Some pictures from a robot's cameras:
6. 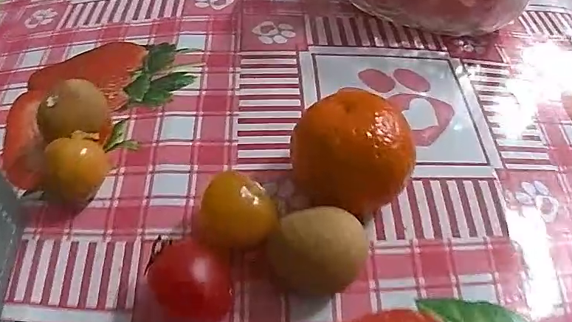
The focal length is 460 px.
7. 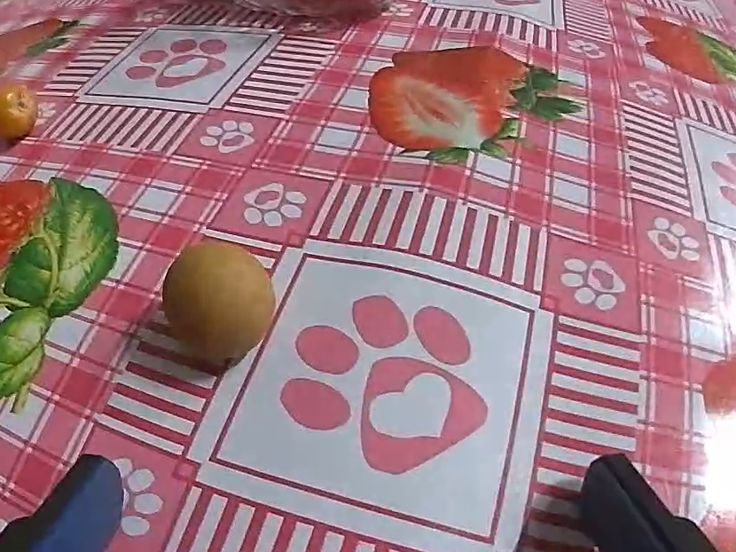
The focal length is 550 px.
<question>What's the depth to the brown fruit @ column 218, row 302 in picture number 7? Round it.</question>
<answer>The depth is 0.12 m.</answer>
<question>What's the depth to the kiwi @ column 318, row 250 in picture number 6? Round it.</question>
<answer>Depth: 0.12 m.</answer>
